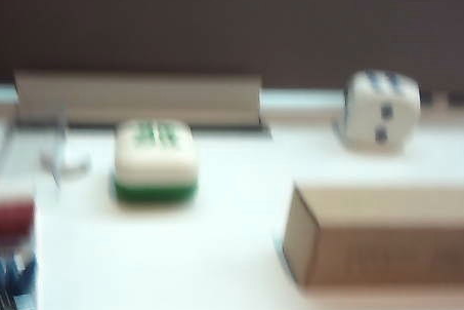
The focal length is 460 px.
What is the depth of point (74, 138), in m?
0.63
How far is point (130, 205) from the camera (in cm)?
47.8
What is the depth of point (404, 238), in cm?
35.1
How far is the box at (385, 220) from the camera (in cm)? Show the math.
Real size ≈ 7.9 cm
Edges: (385, 187), (385, 283)
Apparent size = 283 - 187 = 96 px
Depth = focal length · real size / apparent size = 460 · 7.9 / 96 = 37.9 cm
